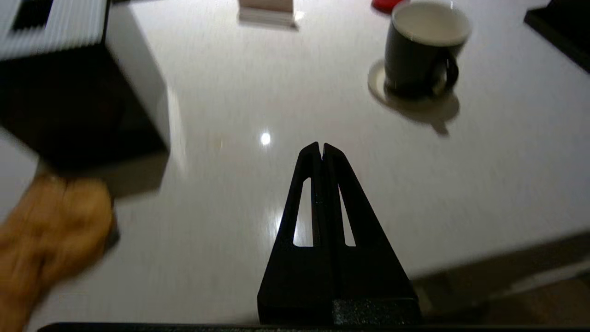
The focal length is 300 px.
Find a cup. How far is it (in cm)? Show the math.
Pixel: (429, 32)
Opposite edges: (386, 48), (459, 51)
Apparent size = √((459 - 386)² + (51 - 48)²) = 73 px
Real size ≈ 8.0 cm
Distance from the camera = focal length · real size / apparent size = 300 · 8.0 / 73 = 32.9 cm
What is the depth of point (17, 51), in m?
0.212
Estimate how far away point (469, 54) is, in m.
0.438
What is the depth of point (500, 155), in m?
0.348
